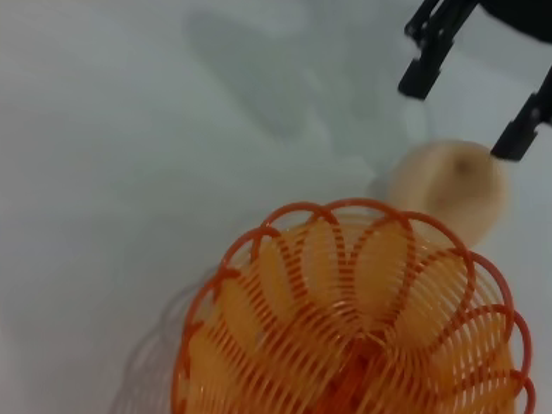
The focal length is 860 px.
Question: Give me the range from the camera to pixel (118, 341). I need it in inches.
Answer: about 13.8 in

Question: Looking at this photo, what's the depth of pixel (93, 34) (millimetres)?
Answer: about 476 mm

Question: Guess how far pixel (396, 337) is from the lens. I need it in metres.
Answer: about 0.374 m

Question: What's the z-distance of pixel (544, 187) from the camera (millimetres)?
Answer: about 514 mm

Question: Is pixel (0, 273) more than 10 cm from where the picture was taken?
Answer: yes

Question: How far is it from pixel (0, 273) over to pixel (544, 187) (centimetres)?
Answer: about 31.9 cm

